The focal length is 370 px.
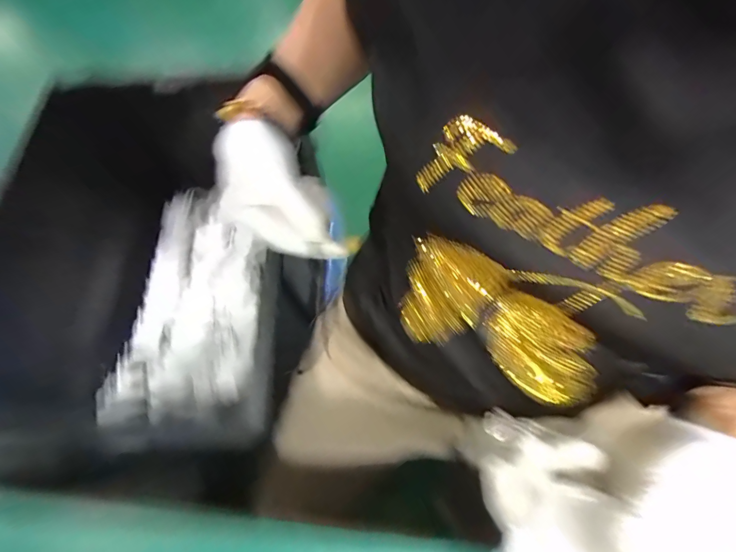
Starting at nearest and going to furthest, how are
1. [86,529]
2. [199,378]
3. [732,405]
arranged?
[732,405], [86,529], [199,378]

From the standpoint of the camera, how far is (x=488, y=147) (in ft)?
0.586

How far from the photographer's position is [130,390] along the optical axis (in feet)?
2.188

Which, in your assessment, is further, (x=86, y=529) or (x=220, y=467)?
(x=220, y=467)

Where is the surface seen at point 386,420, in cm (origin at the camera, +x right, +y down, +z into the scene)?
(2.2, 17.7, 44.6)

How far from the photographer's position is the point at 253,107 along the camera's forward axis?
0.981 feet

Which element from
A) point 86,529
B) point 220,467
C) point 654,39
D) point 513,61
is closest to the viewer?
point 654,39

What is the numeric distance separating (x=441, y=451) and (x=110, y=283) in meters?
0.721

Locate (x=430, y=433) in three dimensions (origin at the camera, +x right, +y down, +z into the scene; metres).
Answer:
(0.075, 0.189, 0.437)

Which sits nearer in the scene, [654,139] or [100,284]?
[654,139]

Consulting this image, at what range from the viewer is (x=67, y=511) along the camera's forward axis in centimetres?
42.2

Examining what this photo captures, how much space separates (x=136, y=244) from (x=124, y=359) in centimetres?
24.0

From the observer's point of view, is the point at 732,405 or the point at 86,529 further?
the point at 86,529

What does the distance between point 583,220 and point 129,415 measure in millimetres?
775

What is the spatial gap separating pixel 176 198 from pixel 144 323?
0.263m

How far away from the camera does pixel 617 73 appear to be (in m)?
0.143

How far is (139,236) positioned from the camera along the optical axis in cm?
76.1

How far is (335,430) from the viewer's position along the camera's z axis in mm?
448

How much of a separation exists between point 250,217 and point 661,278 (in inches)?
10.20

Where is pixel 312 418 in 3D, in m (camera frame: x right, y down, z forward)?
(-0.067, 0.174, 0.447)

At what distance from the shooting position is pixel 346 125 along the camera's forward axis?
1.308 feet

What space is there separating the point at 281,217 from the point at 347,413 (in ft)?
0.883

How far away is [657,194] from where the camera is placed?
6.19 inches
